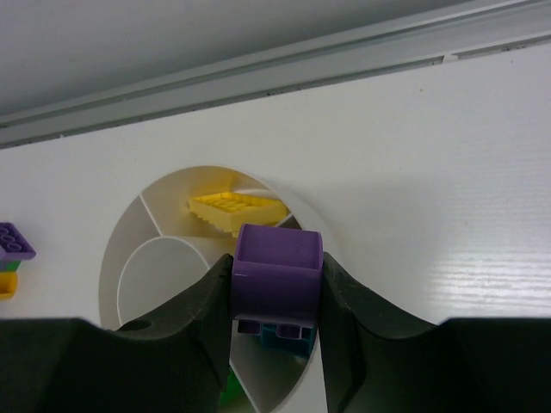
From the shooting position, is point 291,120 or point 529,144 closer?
point 529,144

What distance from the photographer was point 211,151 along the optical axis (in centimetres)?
31.1

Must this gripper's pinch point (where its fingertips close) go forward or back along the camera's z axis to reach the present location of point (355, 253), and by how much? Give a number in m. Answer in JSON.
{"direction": "forward", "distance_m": 0.102}

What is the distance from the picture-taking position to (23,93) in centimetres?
43.2

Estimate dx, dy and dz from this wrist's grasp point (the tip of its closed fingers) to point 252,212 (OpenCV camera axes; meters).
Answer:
(-0.014, -0.021, 0.047)

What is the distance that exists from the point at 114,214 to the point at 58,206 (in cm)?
8.8

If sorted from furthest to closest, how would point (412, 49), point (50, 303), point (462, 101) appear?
1. point (50, 303)
2. point (412, 49)
3. point (462, 101)

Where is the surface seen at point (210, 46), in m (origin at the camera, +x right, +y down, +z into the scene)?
(-0.069, -0.163, 0.336)

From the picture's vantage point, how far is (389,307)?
0.283 ft

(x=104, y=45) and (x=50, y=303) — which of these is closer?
(x=104, y=45)

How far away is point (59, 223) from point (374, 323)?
40.4 centimetres

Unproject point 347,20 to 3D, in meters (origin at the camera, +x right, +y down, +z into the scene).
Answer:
(0.059, -0.165, 0.293)

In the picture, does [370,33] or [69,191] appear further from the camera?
[69,191]

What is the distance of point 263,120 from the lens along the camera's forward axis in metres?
0.294

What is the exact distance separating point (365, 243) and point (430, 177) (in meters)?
0.066

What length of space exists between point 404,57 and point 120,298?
267mm

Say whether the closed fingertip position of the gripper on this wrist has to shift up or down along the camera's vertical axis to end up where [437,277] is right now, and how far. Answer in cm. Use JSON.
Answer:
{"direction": "down", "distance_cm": 2.3}

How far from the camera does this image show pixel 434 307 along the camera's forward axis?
22.7 cm

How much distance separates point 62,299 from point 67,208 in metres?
0.099

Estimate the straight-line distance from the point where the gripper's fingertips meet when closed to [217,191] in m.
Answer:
0.102

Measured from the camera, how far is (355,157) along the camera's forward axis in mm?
260

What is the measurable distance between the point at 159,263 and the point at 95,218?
213 mm

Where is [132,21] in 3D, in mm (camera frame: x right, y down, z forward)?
(-136, -172, 308)

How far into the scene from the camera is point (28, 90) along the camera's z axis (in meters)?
0.426

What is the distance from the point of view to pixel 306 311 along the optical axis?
0.401 feet

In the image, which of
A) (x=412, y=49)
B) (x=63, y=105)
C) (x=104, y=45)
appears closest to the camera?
(x=412, y=49)

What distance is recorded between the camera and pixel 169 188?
8.58 inches
